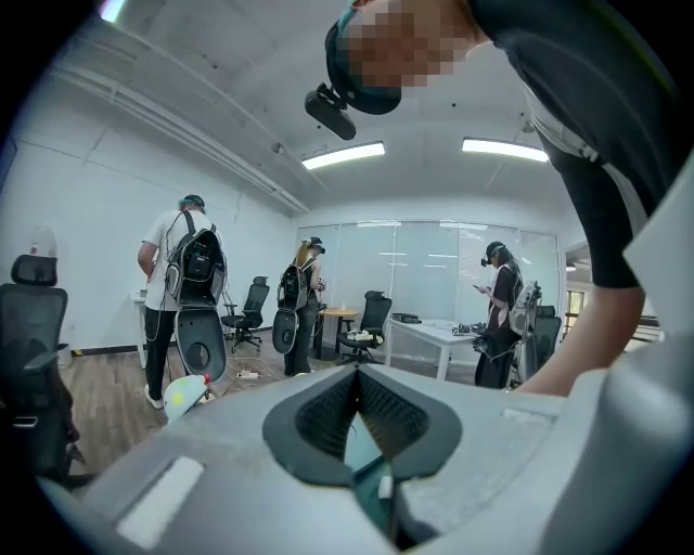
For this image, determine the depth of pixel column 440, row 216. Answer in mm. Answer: 2429 millimetres
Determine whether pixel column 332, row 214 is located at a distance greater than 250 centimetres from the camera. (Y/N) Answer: Y
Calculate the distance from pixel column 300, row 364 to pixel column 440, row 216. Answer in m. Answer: 2.975 metres
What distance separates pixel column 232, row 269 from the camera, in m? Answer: 2.309 metres
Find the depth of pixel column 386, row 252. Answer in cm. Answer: 270.7 centimetres
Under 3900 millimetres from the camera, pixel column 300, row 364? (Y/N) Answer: Y
